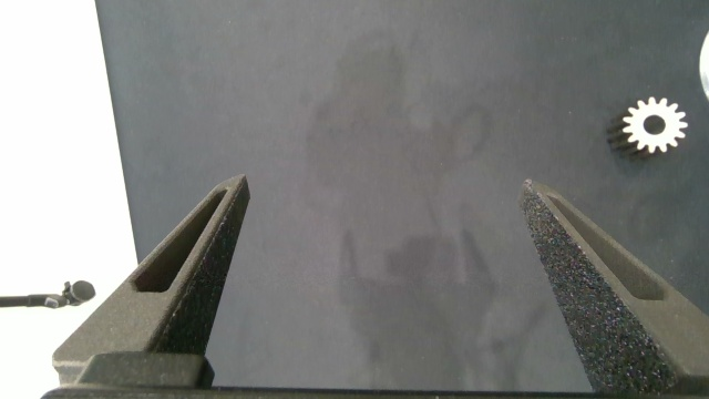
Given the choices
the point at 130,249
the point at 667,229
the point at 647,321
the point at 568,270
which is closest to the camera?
the point at 647,321

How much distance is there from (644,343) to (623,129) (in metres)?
0.26

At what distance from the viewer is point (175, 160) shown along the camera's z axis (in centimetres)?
35.7

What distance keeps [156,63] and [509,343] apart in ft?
1.41

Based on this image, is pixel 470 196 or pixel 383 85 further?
pixel 383 85

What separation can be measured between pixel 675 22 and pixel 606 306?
0.34m

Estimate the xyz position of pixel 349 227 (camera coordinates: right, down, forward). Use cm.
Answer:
(-0.4, 2.6, 32.5)

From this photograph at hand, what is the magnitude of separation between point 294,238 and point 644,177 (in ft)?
0.98

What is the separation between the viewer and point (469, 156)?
31.2cm

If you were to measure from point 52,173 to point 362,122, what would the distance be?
0.34 metres

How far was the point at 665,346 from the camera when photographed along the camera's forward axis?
6.6 centimetres

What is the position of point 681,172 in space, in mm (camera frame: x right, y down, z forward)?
(259, -21, 282)

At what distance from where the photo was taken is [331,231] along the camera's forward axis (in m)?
0.33

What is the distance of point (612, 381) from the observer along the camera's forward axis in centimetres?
7.9

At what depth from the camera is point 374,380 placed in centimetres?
31.0

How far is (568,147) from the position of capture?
0.980 feet

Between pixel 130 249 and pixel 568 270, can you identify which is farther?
pixel 130 249

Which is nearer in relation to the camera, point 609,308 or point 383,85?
point 609,308

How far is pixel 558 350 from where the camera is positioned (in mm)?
287

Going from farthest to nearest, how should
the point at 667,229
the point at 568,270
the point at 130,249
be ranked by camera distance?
the point at 130,249 > the point at 667,229 > the point at 568,270

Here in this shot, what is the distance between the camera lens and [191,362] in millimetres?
61

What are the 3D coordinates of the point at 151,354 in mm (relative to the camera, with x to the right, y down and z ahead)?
(-35, 27, 62)
